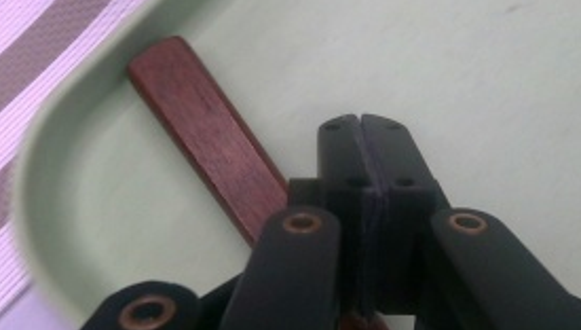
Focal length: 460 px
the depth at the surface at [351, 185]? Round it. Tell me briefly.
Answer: 8 centimeters, roughly.
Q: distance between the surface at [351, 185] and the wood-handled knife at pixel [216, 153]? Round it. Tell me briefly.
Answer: 4 centimeters or so.
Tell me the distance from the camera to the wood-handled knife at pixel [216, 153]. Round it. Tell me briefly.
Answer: 11 centimeters.
